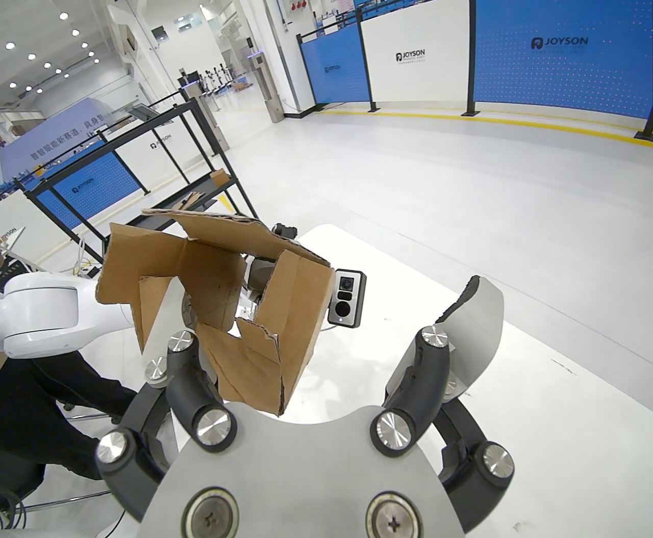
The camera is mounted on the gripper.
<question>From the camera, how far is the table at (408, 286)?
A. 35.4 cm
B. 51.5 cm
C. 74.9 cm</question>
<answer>B</answer>
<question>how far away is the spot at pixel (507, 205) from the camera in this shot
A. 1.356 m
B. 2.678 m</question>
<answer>A</answer>
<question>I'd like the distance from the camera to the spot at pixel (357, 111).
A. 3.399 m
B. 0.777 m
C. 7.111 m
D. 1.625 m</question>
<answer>A</answer>
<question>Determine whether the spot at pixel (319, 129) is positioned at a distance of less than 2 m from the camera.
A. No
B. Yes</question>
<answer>A</answer>
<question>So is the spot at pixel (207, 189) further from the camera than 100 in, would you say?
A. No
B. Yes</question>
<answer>A</answer>
